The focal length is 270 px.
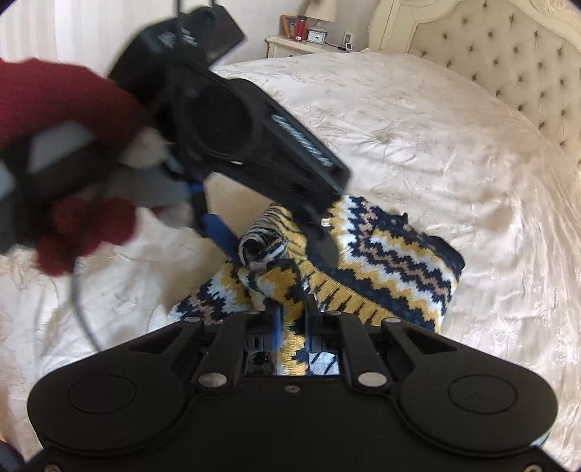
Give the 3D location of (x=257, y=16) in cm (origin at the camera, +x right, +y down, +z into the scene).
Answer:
(-21.7, -136.0, 122.3)

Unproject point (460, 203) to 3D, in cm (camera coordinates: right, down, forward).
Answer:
(30.6, -6.6, 42.4)

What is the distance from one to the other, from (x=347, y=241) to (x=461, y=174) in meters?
0.418

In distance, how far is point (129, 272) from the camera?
0.248m

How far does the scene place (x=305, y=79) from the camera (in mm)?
636

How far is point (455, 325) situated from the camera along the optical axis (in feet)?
0.874

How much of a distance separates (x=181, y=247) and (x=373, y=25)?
68.21 inches

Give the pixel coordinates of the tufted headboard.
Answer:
[508, 54]

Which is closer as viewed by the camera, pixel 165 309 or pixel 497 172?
pixel 165 309

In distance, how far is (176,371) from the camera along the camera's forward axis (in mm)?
60

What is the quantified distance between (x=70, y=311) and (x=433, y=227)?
474mm

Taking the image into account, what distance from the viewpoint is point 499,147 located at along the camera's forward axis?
0.692 meters

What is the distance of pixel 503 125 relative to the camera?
82.0 cm

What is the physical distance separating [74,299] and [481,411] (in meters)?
0.317

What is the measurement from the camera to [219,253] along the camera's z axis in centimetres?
28.5

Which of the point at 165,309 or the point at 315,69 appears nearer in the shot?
the point at 165,309

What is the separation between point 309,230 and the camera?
160mm

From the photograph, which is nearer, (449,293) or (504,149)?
(449,293)

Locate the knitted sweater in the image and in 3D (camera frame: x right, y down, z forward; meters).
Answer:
[381, 261], at (0.087, 0.022, 0.257)
